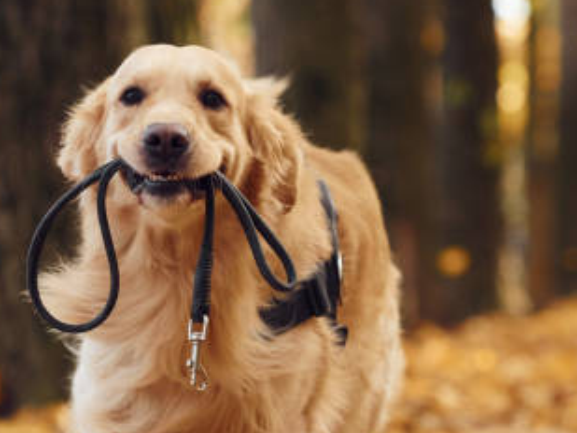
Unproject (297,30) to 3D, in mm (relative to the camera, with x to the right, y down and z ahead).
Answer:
(69, -1353, 9576)

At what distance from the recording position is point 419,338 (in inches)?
459

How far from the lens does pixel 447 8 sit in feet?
49.2

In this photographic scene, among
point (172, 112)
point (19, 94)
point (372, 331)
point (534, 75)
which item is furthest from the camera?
point (534, 75)

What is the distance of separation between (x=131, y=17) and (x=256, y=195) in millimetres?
4117

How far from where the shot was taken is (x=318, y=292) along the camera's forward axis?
11.4 ft

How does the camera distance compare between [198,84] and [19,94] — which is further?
[19,94]

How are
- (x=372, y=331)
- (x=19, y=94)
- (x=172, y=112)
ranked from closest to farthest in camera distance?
(x=172, y=112)
(x=372, y=331)
(x=19, y=94)

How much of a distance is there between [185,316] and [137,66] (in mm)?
637

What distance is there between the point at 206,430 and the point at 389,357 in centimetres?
147

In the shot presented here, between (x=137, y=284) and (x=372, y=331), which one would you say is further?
(x=372, y=331)

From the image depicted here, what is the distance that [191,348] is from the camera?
3.24m

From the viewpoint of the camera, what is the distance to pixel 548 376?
9234 mm

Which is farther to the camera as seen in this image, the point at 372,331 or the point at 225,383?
the point at 372,331

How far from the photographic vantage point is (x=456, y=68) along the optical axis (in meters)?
14.9

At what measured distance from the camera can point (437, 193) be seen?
48.8 feet

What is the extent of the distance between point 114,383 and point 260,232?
54cm

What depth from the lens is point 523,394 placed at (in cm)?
821

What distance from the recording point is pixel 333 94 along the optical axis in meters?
9.54

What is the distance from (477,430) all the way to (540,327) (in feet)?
24.8

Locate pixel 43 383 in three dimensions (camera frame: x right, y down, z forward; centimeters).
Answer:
(-131, 90, 700)

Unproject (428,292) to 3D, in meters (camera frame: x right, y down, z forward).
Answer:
(1.36, 0.74, 12.66)

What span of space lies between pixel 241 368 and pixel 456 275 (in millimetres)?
11475
